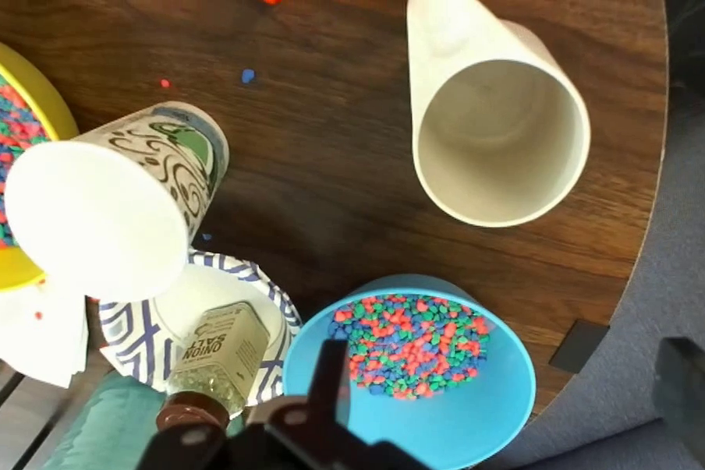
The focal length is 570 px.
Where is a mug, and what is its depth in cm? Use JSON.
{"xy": [108, 193], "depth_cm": 26.8}
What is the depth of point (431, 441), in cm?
45.8
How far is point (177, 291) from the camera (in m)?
0.427
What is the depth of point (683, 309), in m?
1.203
